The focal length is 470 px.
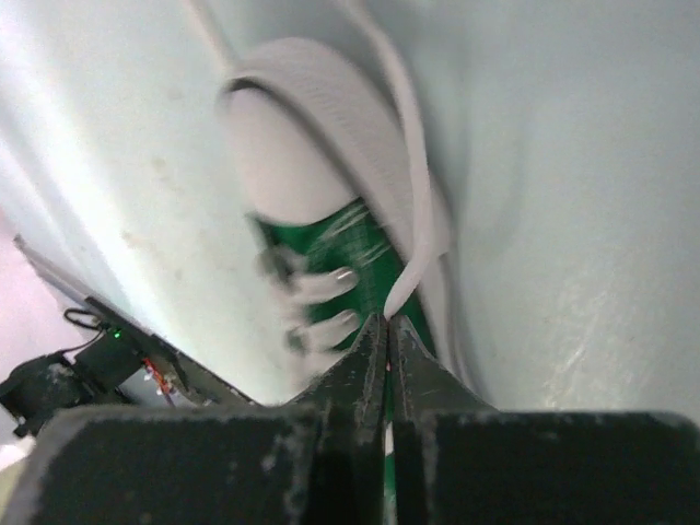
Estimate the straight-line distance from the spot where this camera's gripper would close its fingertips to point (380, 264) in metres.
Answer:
0.026

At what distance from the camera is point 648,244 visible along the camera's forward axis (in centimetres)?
13.9

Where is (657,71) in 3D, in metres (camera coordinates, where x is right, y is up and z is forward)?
(0.079, 0.049, 0.113)

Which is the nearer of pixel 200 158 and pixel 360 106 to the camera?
pixel 360 106

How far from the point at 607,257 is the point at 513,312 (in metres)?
0.051

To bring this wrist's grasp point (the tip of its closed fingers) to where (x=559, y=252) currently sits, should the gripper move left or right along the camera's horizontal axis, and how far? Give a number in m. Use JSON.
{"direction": "right", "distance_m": 0.062}

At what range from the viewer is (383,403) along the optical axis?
0.081 m

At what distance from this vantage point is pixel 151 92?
0.891 ft

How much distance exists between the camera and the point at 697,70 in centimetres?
10.7

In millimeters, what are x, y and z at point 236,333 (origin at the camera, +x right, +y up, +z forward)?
(-95, -60, 409)

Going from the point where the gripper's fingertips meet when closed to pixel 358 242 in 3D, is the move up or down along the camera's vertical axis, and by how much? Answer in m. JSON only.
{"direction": "up", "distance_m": 0.025}

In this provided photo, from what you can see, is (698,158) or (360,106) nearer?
(698,158)

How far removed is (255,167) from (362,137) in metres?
0.043

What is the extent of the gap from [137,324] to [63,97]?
1.065 ft

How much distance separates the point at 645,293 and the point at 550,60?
82 millimetres

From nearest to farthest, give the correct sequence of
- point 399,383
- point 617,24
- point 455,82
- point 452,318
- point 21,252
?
1. point 399,383
2. point 617,24
3. point 455,82
4. point 452,318
5. point 21,252

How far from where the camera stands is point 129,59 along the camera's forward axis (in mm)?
268

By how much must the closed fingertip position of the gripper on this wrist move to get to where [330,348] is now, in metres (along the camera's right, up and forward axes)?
(-0.019, -0.016, 0.038)

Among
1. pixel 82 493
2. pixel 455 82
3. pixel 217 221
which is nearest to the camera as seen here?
pixel 82 493

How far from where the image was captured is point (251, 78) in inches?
6.24

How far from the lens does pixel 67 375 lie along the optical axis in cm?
56.4

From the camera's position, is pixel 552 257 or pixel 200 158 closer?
pixel 552 257

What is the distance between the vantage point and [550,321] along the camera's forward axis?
18.2 centimetres

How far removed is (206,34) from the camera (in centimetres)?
21.5

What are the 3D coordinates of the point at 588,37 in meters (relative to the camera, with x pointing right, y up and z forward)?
(0.063, 0.060, 0.119)

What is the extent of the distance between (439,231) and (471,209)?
0.015 meters
